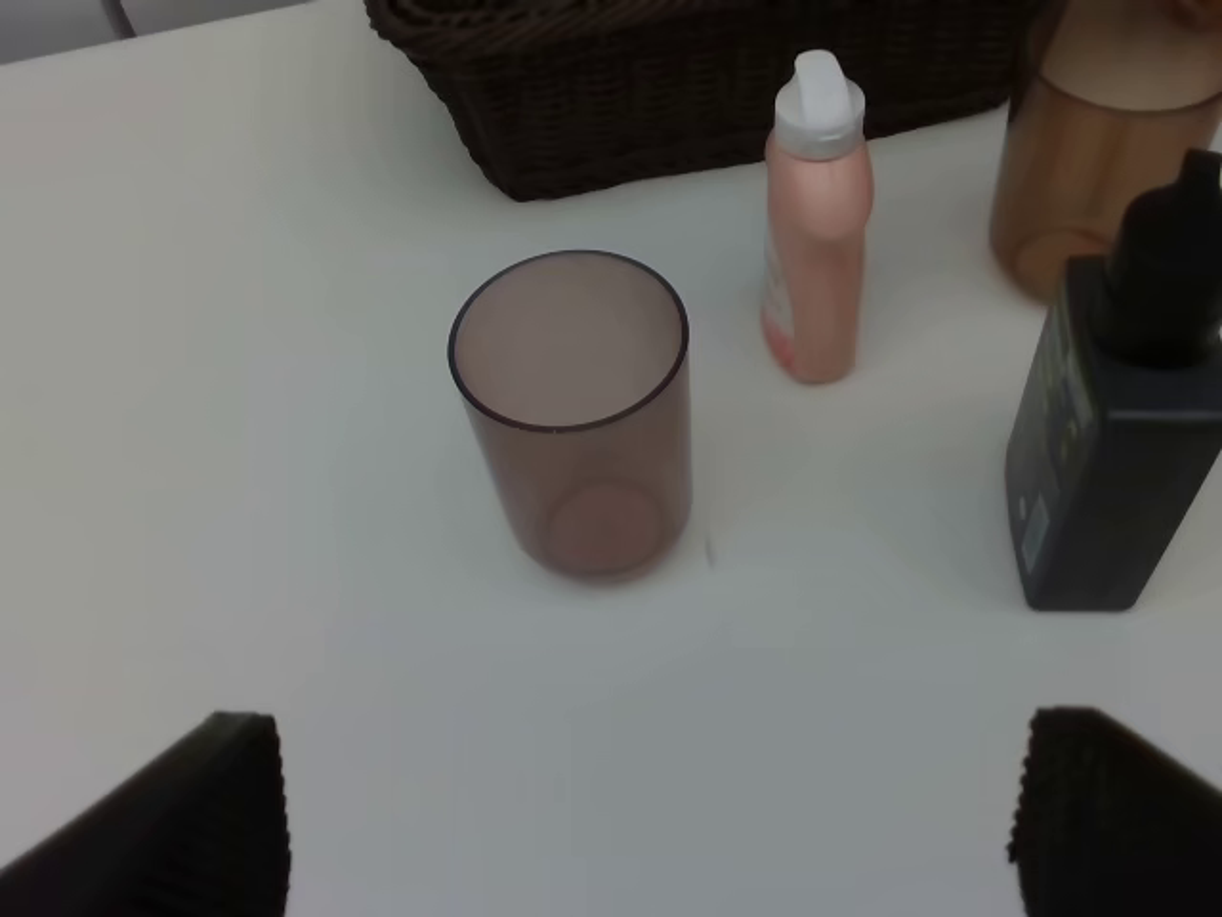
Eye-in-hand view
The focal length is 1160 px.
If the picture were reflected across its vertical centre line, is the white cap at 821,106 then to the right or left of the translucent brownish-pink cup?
left
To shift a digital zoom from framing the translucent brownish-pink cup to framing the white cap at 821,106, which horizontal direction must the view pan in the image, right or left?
right
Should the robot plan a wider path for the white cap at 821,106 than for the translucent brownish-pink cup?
no
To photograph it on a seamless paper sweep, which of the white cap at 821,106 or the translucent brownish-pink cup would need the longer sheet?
the translucent brownish-pink cup
